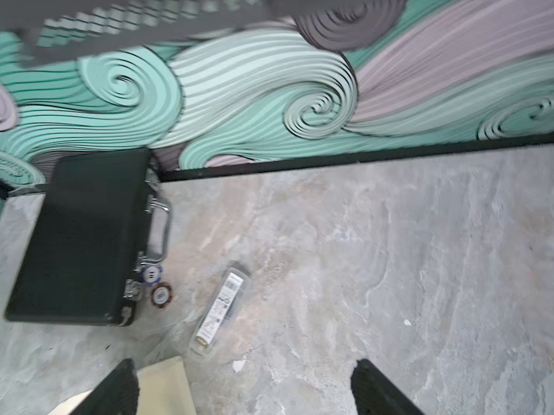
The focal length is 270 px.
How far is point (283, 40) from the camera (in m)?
0.350
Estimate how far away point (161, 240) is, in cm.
50.3
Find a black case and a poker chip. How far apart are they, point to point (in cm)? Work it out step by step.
Black case: at (84, 259), depth ≈ 44.2 cm
Poker chip: at (163, 291), depth ≈ 46.4 cm
Difference in the image plane ≈ 13.7 cm
Depth difference = 46.4 - 44.2 = 2.2 cm
Total distance = √(difference in the image plane² + depth difference²) = √(13.7² + 2.2²) = 13.9 cm
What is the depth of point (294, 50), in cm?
36.2
